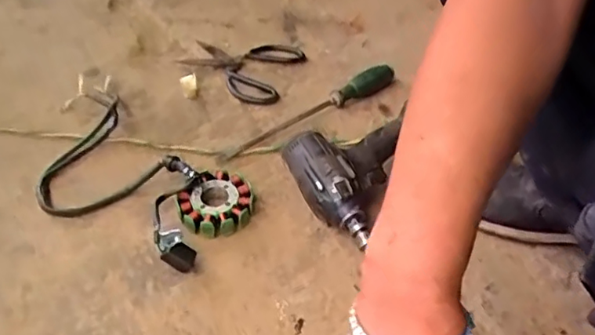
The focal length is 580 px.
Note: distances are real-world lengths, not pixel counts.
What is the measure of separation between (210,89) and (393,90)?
287 millimetres

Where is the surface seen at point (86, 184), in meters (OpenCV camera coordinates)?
(-0.270, 0.022, 0.744)

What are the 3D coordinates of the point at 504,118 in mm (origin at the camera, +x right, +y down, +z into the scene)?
(133, -32, 373)

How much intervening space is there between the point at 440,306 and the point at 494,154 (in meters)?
0.103

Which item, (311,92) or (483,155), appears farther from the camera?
(311,92)

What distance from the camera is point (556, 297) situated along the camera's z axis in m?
0.615

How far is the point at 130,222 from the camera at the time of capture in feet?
2.167

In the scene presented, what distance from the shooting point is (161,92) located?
837 millimetres

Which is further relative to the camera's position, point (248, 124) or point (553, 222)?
point (248, 124)

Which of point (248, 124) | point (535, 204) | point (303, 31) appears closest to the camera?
point (535, 204)

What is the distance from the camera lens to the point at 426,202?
360mm

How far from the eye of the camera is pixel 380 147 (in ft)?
2.318

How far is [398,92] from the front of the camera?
2.884ft

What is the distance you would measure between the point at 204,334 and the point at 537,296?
346 mm

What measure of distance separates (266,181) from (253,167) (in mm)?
37

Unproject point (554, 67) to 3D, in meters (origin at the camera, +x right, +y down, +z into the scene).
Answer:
(0.171, -0.067, 0.386)

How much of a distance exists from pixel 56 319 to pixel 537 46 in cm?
48.5

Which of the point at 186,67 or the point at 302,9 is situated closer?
the point at 186,67

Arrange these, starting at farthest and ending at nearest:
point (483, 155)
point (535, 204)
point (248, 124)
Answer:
point (248, 124) → point (535, 204) → point (483, 155)

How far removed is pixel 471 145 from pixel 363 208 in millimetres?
288

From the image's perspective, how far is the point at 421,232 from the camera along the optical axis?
0.356 metres

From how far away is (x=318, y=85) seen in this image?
3.033 ft

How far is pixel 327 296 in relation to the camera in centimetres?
60.2
